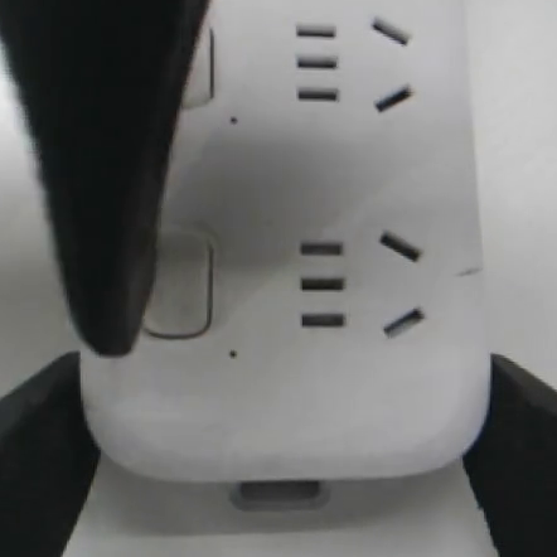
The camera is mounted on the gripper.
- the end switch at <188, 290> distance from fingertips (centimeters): 3.7
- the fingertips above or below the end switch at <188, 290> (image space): below
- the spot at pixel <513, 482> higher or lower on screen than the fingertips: lower
